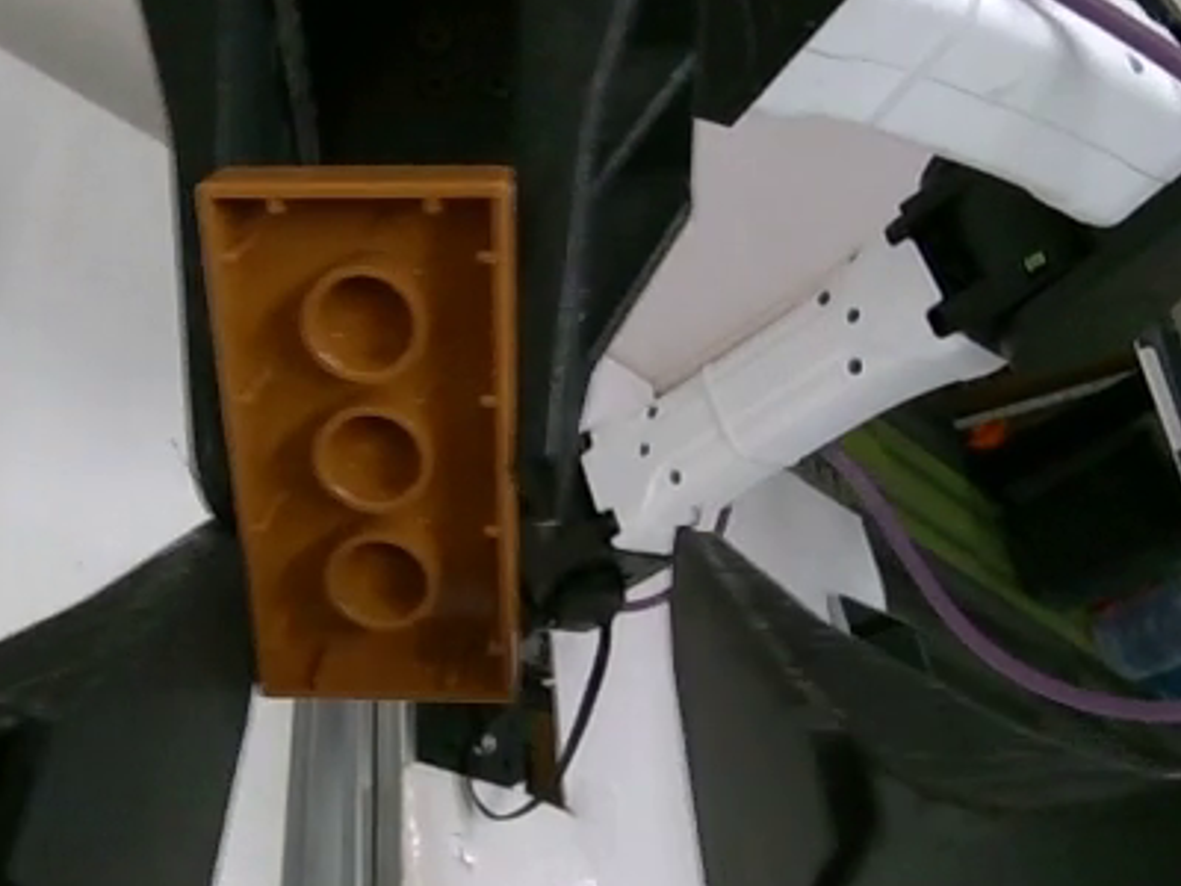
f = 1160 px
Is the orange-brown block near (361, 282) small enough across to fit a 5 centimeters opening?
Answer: yes
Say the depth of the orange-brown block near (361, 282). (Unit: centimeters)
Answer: approximately 12.5 centimeters
